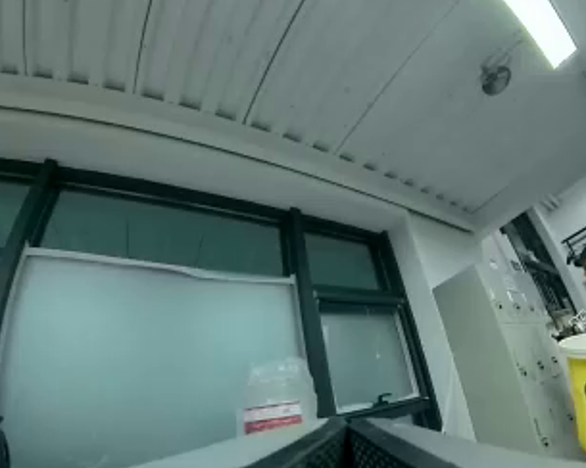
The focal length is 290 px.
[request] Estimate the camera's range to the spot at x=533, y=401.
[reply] 116.0 centimeters
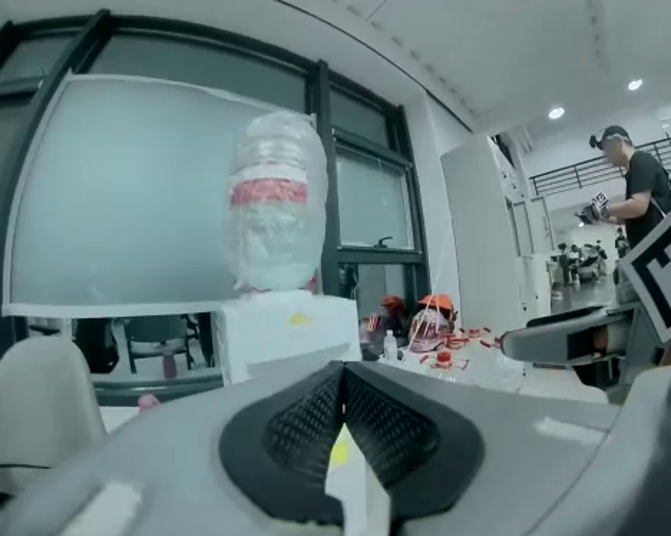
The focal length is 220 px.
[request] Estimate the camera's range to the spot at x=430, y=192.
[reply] 166.4 centimeters
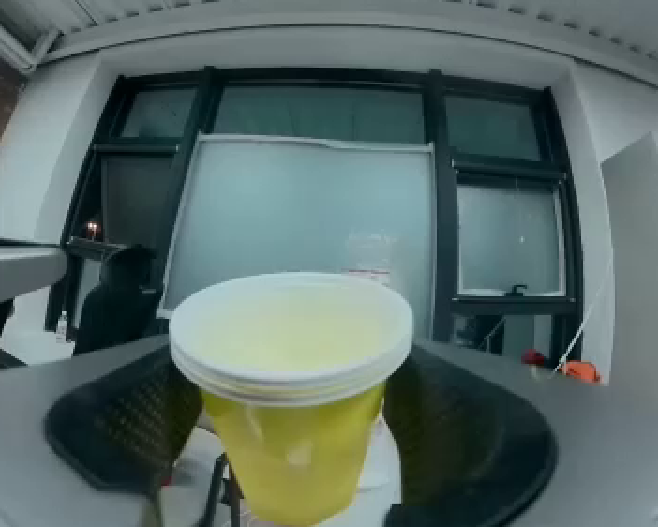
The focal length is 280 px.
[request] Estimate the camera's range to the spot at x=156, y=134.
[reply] 183.9 centimeters
